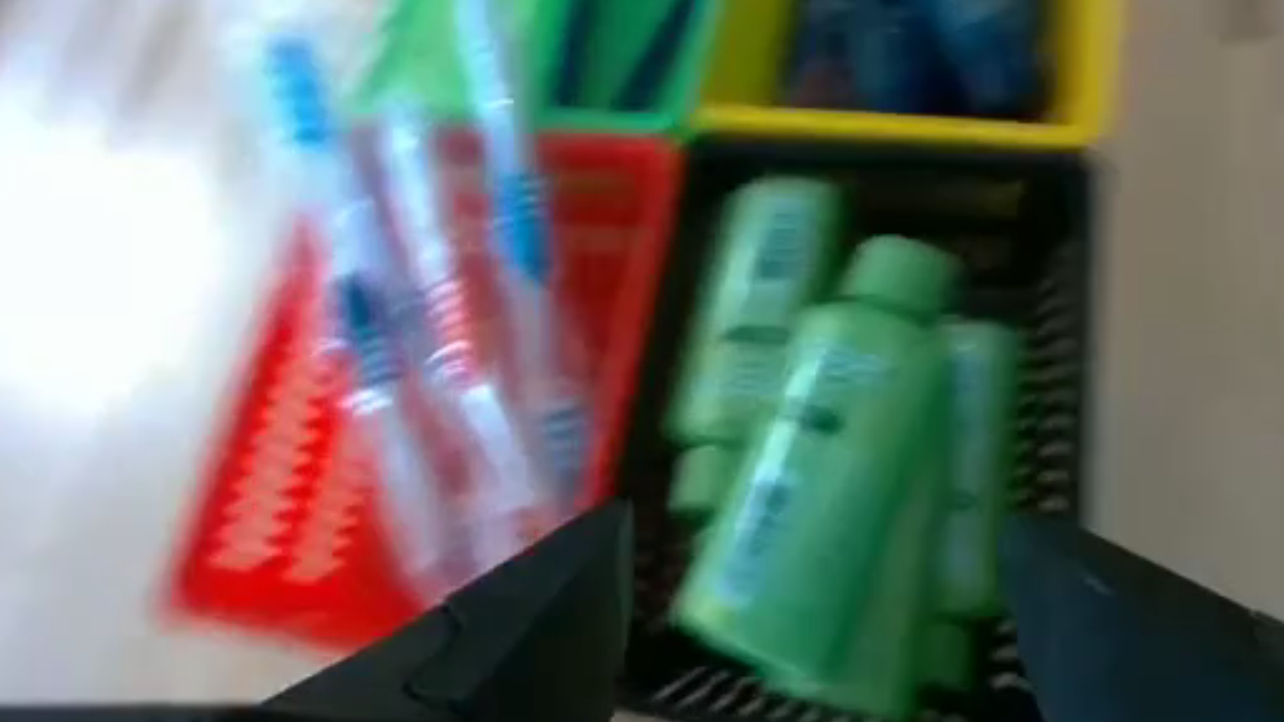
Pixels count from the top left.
[request] Is the black basket near (995, 205) closer to the image's left edge than to its right edge?
[reply] no
[request] If the robot shifts sideways to the camera's right, does it go toward or away from the black basket near (995, 205)?
[reply] toward
